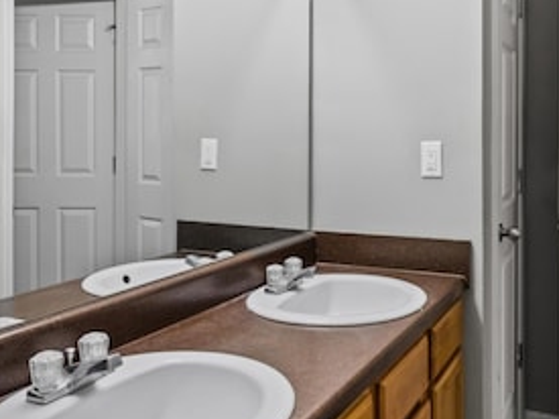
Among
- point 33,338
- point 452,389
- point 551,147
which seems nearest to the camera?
point 33,338

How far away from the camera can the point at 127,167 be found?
1.58 m

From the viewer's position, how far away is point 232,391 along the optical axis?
50.1 inches

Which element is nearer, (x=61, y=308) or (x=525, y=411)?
(x=61, y=308)

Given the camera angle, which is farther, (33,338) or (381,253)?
(381,253)

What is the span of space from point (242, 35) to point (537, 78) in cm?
138

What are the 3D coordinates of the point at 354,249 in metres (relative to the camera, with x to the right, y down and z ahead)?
(0.26, 0.13, 2.19)

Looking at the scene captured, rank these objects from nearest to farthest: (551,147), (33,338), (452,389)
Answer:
(33,338) < (452,389) < (551,147)

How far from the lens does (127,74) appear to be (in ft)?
5.08

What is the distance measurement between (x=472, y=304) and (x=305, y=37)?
103 cm

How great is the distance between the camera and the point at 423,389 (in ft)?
5.53

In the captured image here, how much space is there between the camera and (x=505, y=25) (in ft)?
7.12

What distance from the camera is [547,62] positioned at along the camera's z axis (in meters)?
2.64

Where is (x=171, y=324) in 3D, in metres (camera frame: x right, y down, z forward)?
(-0.24, 0.26, 1.61)

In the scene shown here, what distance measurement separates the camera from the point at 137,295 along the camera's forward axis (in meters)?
1.51

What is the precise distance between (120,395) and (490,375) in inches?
51.6

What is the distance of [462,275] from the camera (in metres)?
2.02

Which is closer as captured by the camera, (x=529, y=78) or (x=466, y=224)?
(x=466, y=224)

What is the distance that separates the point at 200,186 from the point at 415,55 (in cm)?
79

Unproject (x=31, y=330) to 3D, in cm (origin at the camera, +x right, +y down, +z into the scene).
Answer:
(-43, 21, 127)

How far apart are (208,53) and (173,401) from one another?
0.97 metres

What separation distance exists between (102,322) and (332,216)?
0.99m

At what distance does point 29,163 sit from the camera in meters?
1.34
